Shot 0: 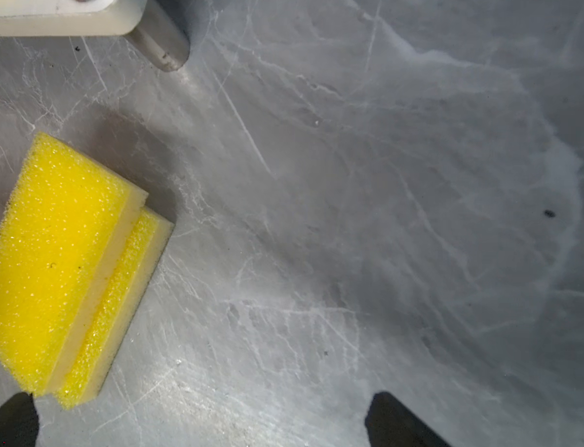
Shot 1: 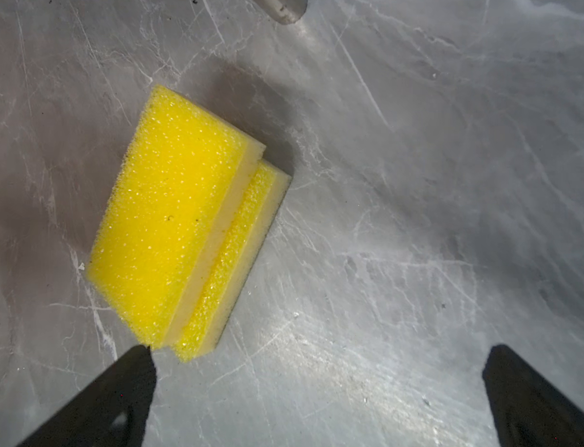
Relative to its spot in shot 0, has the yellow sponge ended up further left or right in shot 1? right
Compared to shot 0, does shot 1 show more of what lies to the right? no
